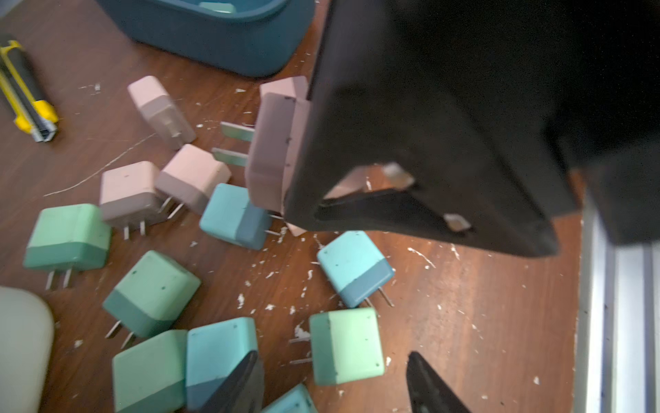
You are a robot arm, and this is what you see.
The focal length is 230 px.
- to point at the teal-blue cube plug at (232, 220) how must the gripper move in left right and up down
- 0.075 m to the left, 0.011 m up
